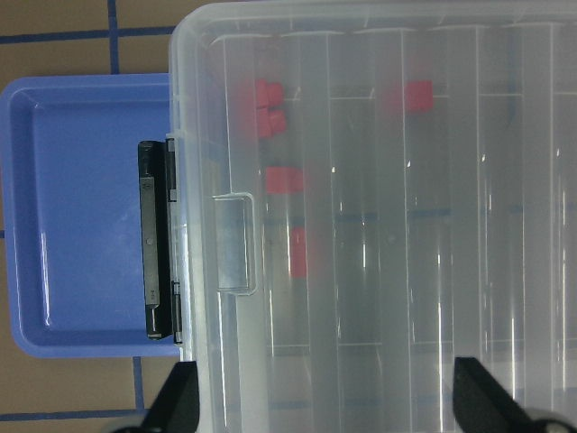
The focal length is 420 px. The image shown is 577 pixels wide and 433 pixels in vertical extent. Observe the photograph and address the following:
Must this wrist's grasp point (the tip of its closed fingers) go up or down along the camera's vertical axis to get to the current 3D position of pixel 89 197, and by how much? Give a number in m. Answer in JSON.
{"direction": "up", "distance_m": 0.081}

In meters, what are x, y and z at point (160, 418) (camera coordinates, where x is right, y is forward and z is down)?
(-0.035, 0.111, 0.054)

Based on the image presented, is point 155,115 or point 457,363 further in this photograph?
point 155,115

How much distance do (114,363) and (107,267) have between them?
12.2 centimetres

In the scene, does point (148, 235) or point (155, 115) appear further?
point (155, 115)

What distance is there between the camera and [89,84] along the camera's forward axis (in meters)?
0.482

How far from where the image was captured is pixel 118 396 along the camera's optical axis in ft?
1.740

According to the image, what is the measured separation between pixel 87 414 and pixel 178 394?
0.511 m

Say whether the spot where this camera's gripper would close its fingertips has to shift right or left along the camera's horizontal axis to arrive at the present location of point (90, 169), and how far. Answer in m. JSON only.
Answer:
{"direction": "left", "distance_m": 0.259}

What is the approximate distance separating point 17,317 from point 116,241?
14.2 centimetres

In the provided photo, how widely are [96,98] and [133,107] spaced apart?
45 millimetres

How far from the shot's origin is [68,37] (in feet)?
1.652

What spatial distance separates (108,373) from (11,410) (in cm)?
13.7

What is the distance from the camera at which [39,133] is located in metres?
0.507

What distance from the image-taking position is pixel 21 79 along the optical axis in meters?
0.480

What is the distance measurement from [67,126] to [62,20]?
0.128m

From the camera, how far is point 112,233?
0.516 meters

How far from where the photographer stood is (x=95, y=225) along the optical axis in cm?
51.5

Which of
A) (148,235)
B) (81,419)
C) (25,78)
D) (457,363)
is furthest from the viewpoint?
(81,419)

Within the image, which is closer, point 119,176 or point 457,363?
point 457,363

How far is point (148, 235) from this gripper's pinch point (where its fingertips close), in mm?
237

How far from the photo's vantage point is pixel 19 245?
49.4cm

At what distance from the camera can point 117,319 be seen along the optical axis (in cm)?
52.4

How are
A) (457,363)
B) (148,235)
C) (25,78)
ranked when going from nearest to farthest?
(457,363)
(148,235)
(25,78)

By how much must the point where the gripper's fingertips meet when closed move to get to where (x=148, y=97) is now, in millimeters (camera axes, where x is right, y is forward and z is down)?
(-185, 339, -200)

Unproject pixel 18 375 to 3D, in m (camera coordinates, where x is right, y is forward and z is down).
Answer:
(-0.349, 0.528, 0.204)

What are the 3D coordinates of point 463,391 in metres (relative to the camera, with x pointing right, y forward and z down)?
(0.056, 0.137, 0.058)
